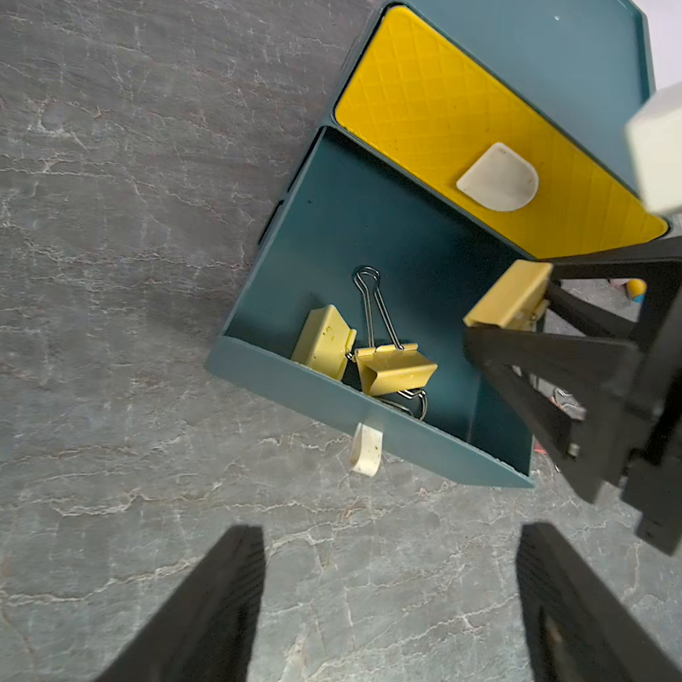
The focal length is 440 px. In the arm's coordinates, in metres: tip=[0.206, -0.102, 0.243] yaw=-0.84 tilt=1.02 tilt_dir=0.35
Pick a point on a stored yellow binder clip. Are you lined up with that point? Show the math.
Stored yellow binder clip: at (393, 370)
Going straight down, the gripper lands at: (194, 530)
Gap right in the picture ~ 0.094 m
Gap up in the picture ~ 0.088 m
Picture right, in the arm's axes = (cos(yaw), sin(yaw)) = (cos(-0.84), sin(-0.84)) = (0.667, -0.745)
Picture up, in the arm's axes = (-sin(yaw), cos(yaw)) = (0.745, 0.667)
Move = gap right * picture right + gap up * picture up = 0.094 * (0.667, -0.745) + 0.088 * (0.745, 0.667) = (0.128, -0.011) m
Target = tip + move = (0.206, -0.102) + (0.128, -0.011) = (0.334, -0.113) m
Distance to move = sqrt(0.128**2 + (-0.011)**2) = 0.128 m
Lined up (within 0.02 m)? 0.128 >= 0.02, so no
